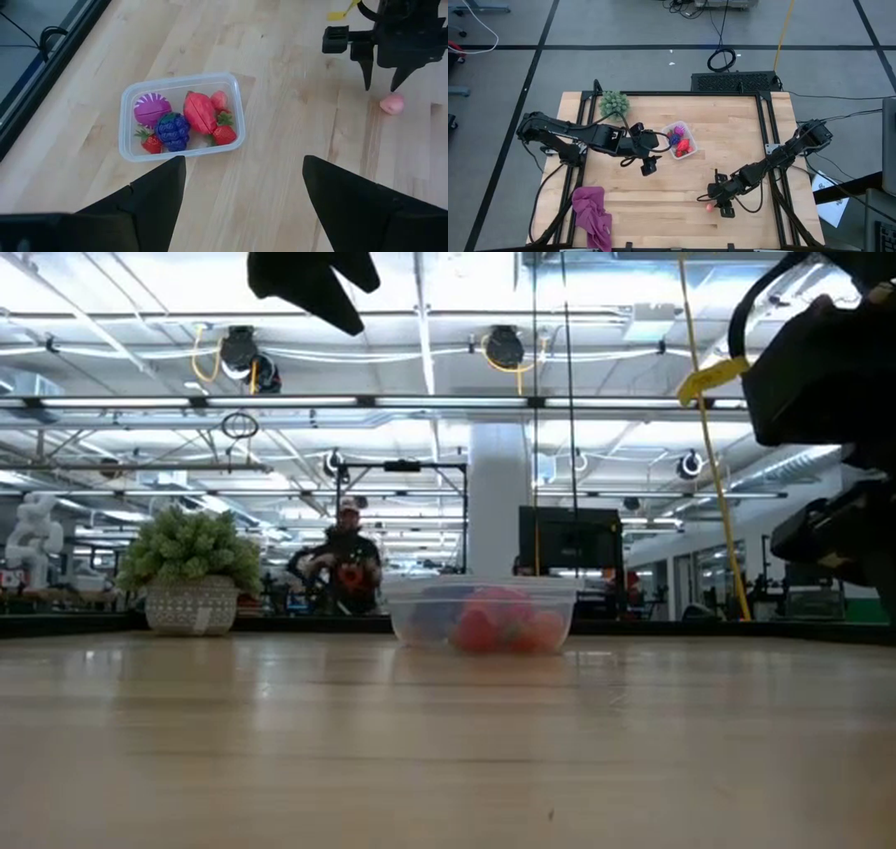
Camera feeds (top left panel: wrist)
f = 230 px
gripper lateral delta to the loose pink fruit at pixel 392,105 = 254 mm to the right.
the container at pixel 168,86 left/right of gripper = Left.
TCP to the loose pink fruit at pixel 392,105 along tool axis = 252 mm.
tool tip to the container at pixel 168,86 along axis = 249 mm.
